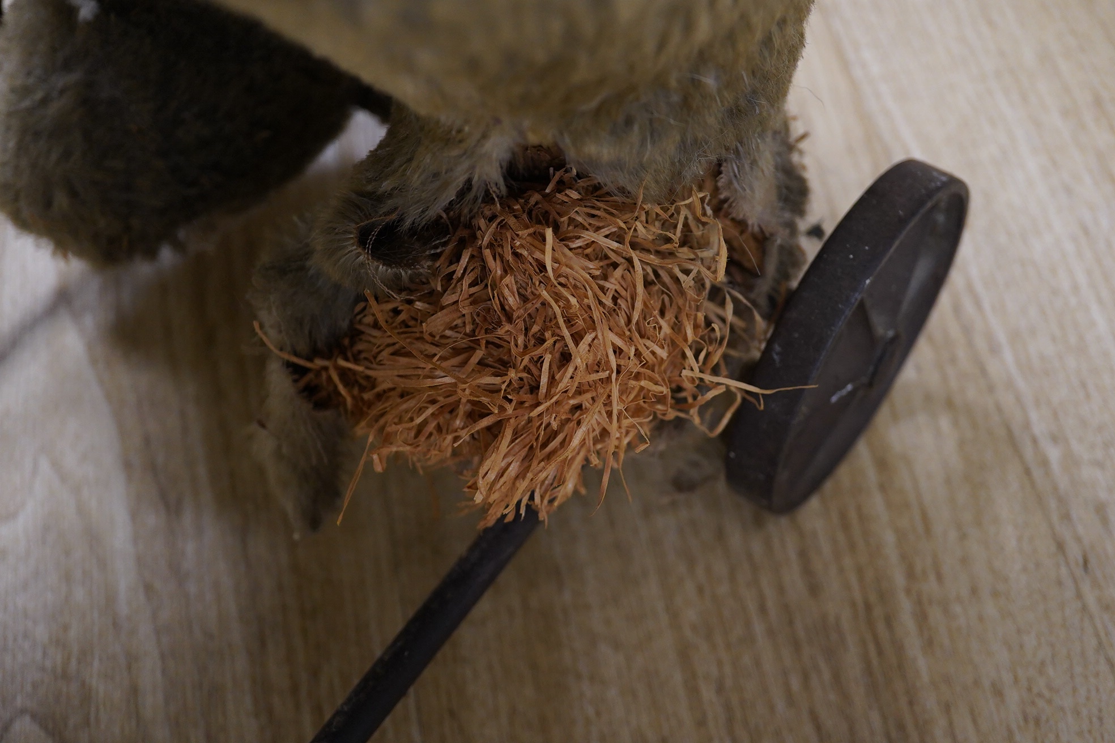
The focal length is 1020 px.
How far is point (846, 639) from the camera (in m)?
0.280
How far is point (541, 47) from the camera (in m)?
0.152
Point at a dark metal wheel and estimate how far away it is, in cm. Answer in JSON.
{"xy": [847, 334], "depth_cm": 25.5}
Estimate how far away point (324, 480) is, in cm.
25.5
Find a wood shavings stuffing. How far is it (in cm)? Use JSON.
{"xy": [548, 344], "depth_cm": 20.9}
